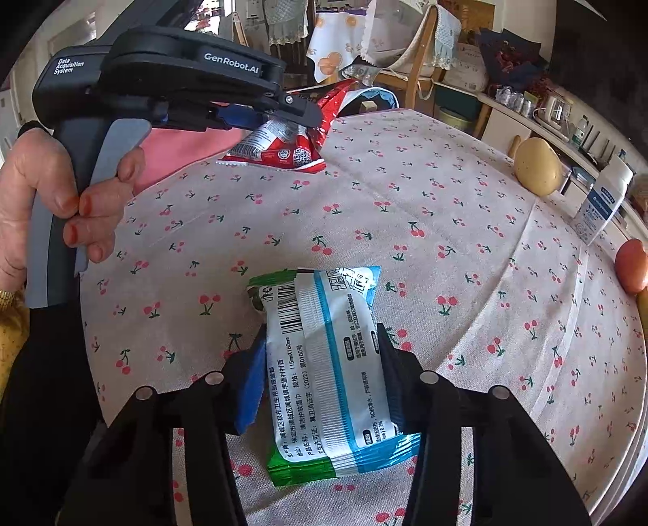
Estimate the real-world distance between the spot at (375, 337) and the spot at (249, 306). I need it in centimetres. Best guess: 7.5 centimetres.
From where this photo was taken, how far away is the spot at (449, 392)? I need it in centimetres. It's 6.5 centimetres away.
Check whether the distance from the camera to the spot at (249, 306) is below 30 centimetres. Yes.
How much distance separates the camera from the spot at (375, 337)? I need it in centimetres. Depth: 10.2 centimetres.
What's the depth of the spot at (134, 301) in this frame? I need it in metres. 0.135 metres, roughly.
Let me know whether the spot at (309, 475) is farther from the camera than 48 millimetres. Yes.
